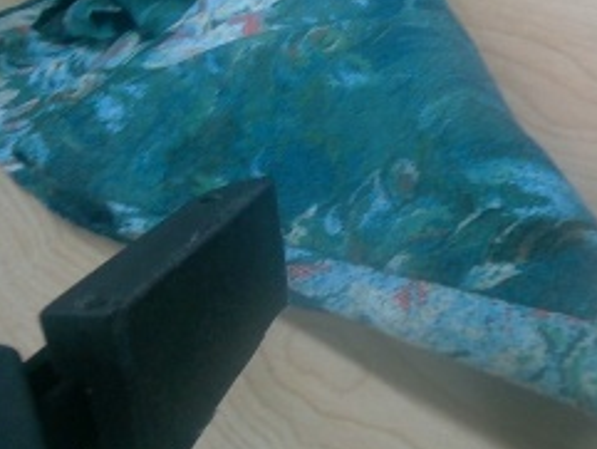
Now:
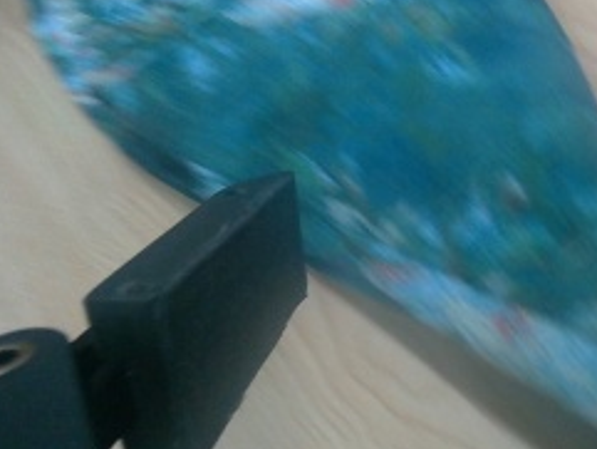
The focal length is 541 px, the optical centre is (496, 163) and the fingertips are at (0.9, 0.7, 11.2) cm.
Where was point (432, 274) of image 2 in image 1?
[338, 264]
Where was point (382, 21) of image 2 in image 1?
[288, 46]
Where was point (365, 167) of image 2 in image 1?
[274, 178]
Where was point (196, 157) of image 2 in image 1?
[115, 196]
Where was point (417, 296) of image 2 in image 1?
[326, 288]
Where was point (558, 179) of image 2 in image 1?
[451, 159]
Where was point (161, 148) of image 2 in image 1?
[81, 195]
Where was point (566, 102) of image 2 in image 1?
[460, 91]
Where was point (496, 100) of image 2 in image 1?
[394, 98]
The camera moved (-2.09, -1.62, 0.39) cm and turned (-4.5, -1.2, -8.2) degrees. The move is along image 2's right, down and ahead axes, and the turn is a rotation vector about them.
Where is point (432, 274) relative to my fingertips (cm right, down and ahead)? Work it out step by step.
Same point in image 1: (338, 264)
Lens distortion: small
Without the rotation = (338, 264) rotated by (4.5, 1.2, 8.2) degrees = (342, 198)
Parallax in x = 342 − 432 = -90 px
Pixels from centre = 342 − 496 = -154 px
Depth = (focal length × move right − pixels from centre × move ahead) / parallax = (541 × (-2.09) − (-154) × 0.39) / (-90) = (-1130.69 − (-60.06)) / (-90) = -1070.63 / (-90) = 11.9 cm
Right of the camera = (x − centre x) × depth / focal length = (432 − 496) × 11.9 / 541 = -1.4 cm
Down from the camera = (y − centre y) × depth / focal length = (274 − 163) × 11.9 / 541 = 2.4 cm
Offset = (right, down, depth) − fingertips = (-1.4, 2.4, 11.9) − (0.9, 0.7, 11.2) = (-2.3, 1.7, 0.7) cm
Between the fingers? no
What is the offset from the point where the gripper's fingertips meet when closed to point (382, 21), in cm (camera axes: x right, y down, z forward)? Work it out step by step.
Same point in image 1: (288, 46)
Lens distortion: small
Without the rotation = (288, 46) rotated by (4.5, 1.2, 8.2) degrees = (318, -27)
Parallax in x = 318 − 382 = -64 px
Pixels from centre = 318 − 496 = -178 px
Depth = (focal length × move right − pixels from centre × move ahead) / parallax = (541 × (-2.09) − (-178) × 0.39) / (-64) = (-1130.69 − (-69.42)) / (-64) = -1061.27 / (-64) = 16.6 cm
Right of the camera = (x − centre x) × depth / focal length = (382 − 496) × 16.6 / 541 = -3.5 cm
Down from the camera = (y − centre y) × depth / focal length = (21 − 163) × 16.6 / 541 = -4.4 cm
Offset = (right, down, depth) − fingertips = (-3.5, -4.4, 16.6) − (0.9, 0.7, 11.2) = (-4.4, -5.1, 5.4) cm
Between the fingers? no
